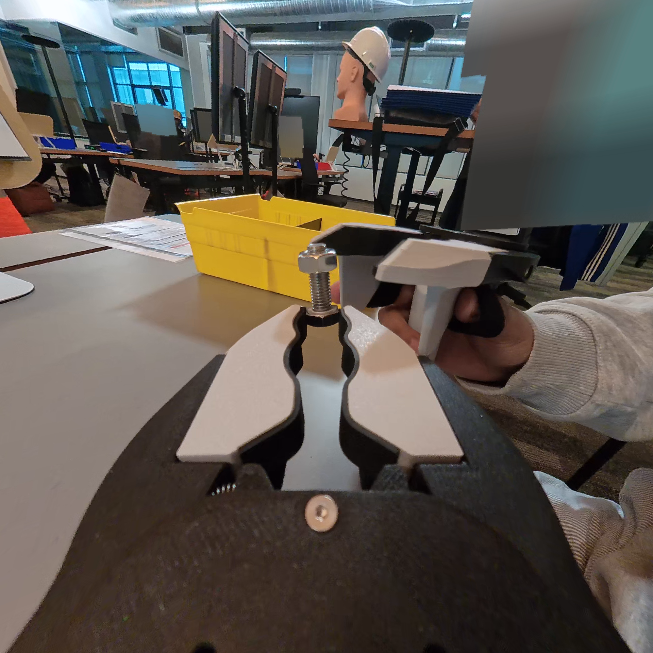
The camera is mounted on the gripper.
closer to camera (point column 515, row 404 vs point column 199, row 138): point column 515, row 404
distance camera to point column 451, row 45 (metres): 4.46
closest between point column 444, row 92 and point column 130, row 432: point column 130, row 432
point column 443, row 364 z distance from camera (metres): 0.21
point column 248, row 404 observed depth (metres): 0.08
